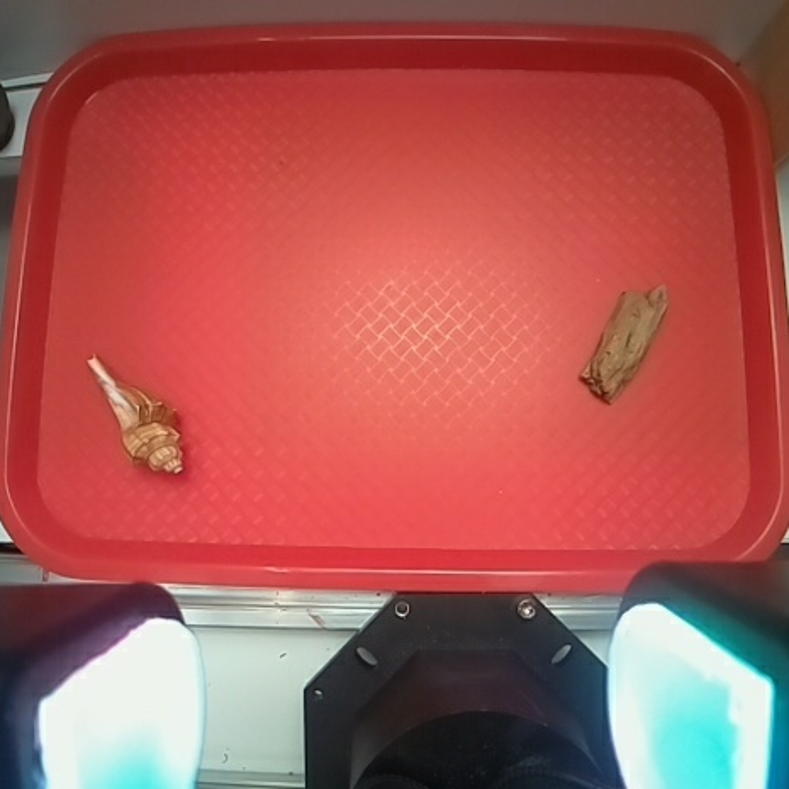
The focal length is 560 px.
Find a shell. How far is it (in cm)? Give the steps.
Position in the image: (138, 419)
Endpoints: (118, 422), (163, 403)
Size in pixels = sqrt((163 - 118)**2 + (422 - 403)**2) = 49 px
Physical size ~ 2.5 cm
Distance = focal length * physical size / size in pixels = 560 * 2.5 / 49 = 28.6 cm
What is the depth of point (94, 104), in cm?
31.1
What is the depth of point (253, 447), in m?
0.292
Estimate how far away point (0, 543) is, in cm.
29.7
